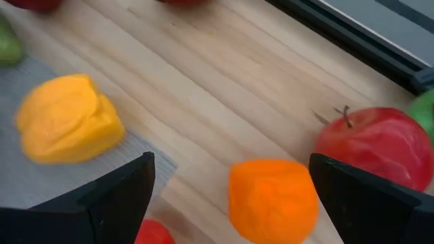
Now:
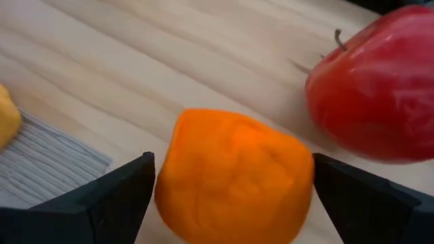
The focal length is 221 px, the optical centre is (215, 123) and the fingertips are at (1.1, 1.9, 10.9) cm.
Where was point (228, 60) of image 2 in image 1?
[265, 103]
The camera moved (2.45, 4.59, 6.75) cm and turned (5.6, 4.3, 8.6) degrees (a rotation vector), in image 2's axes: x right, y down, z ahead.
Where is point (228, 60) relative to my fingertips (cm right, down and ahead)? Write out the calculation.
Match in image 1: (265, 103)
Lens distortion: small
Corrected for the turn = (265, 103) rotated by (-5.6, -4.3, -8.6) degrees = (246, 119)
Disparity in y = 119 - 60 = 59 px
Pixels from centre = 119 - 123 = -4 px
Depth = (focal length × move down - pixels from centre × move ahead) / disparity = (221 × 4.59 - (-4) × 6.75) / 59 = (1014.39 - (-27)) / 59 = 1041.39 / 59 = 17.7 cm
Right of the camera = (x - centre x) × depth / focal length = (228 - 215) × 17.7 / 221 = 1.0 cm
Down from the camera = (y - centre y) × depth / focal length = (60 - 123) × 17.7 / 221 = -5.0 cm
From the fingertips = (right, down, depth) - fingertips = (1.0, -5.0, 17.7) - (1.1, 1.9, 10.9) = (-0.1, -6.9, 6.8) cm
If I closed now, would that point be between the fingertips? no
